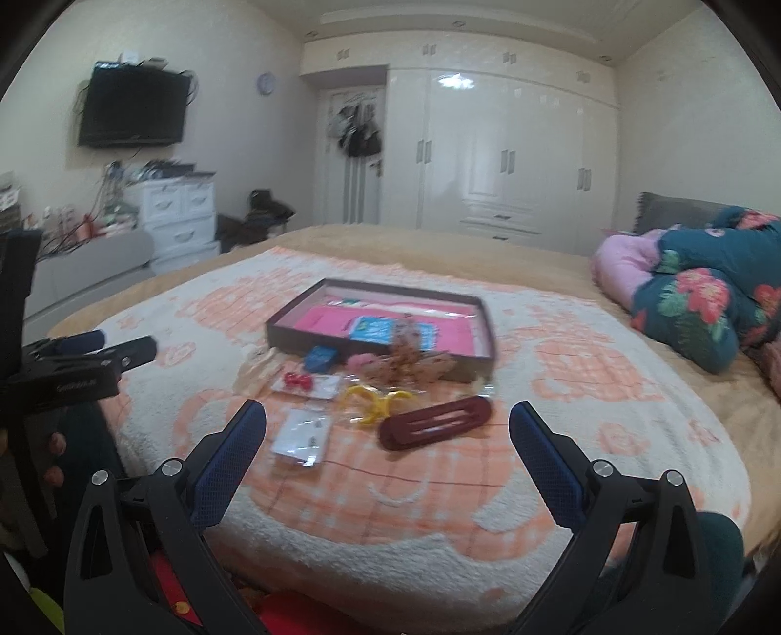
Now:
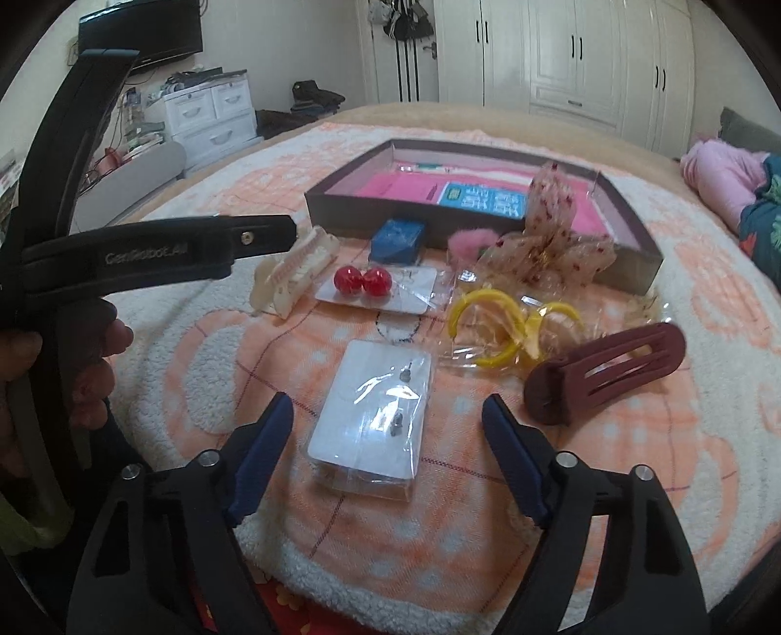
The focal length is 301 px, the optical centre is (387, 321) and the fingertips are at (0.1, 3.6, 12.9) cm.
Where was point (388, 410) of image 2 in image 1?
[308, 436]
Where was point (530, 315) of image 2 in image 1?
[382, 397]
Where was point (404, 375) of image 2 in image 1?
[317, 424]
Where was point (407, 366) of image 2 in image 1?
[319, 420]
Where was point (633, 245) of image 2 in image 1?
[487, 351]
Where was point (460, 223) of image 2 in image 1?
[356, 350]
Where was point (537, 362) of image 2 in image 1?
[385, 421]
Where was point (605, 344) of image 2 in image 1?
[427, 411]
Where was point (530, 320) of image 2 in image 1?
[382, 400]
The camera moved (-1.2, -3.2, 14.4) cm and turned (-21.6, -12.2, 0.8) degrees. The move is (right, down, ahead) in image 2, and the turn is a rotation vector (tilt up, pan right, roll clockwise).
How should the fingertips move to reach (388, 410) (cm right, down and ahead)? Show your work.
Same point in image 1: (308, 436)
Lens distortion: too large to triangulate
Estimated depth ≈ 11.4 cm
Right of the camera = (x - centre x) · depth / focal length = (388 - 387) · 11.4 / 301 = 0.0 cm
Down from the camera = (y - centre y) · depth / focal length = (410 - 321) · 11.4 / 301 = 3.4 cm
From the fingertips = (right, down, depth) - fingertips = (0.0, 3.4, 11.4) - (0.1, 3.6, 12.9) = (-0.1, -0.2, -1.5) cm
Is that point where the fingertips would close? yes
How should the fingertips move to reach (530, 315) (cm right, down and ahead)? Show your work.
Same point in image 1: (382, 397)
Lens distortion: too large to triangulate
Estimated depth ≈ 13.0 cm
Right of the camera ≈ 6.7 cm
Down from the camera ≈ -0.3 cm
From the fingertips = (right, down, depth) - fingertips = (6.7, -0.3, 13.0) - (0.1, 3.6, 12.9) = (6.6, -3.9, 0.1) cm
Is that point where the fingertips would close? no
